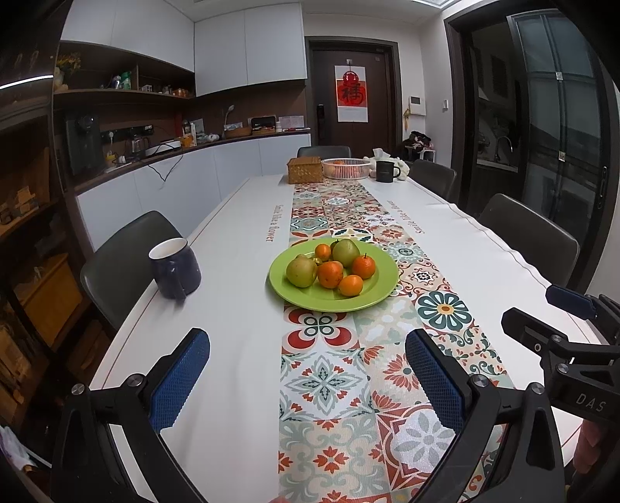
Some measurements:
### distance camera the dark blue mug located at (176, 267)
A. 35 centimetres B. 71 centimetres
A.

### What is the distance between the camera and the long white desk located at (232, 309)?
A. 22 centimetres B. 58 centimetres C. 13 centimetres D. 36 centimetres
D.

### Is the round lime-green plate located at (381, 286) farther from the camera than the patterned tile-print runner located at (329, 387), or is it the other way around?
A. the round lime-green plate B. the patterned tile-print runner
A.

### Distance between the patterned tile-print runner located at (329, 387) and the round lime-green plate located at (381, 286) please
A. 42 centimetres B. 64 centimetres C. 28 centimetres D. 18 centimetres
D.

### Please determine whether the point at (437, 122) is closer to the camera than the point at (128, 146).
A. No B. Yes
A.

